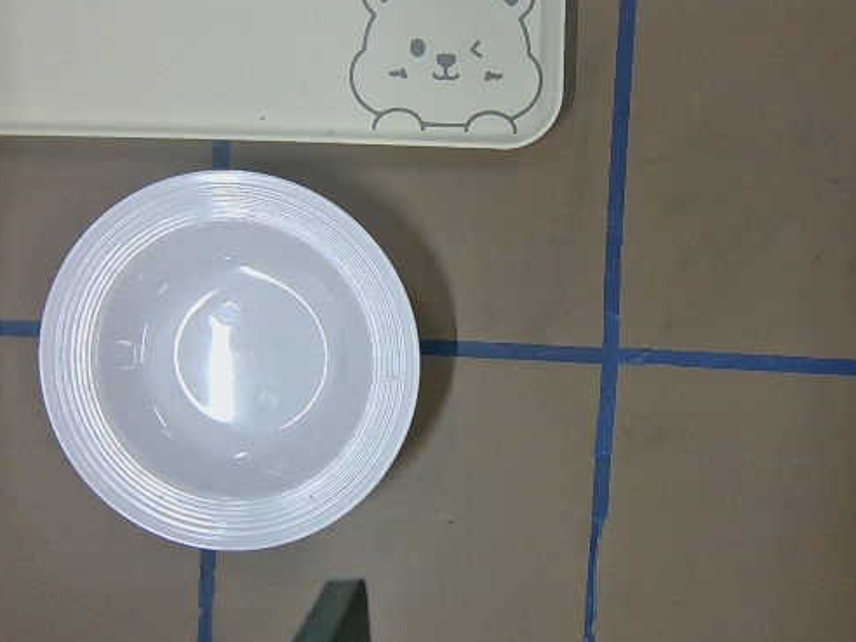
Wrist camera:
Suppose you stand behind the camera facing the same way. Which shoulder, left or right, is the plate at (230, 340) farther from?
right

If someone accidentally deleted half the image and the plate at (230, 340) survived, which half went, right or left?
right

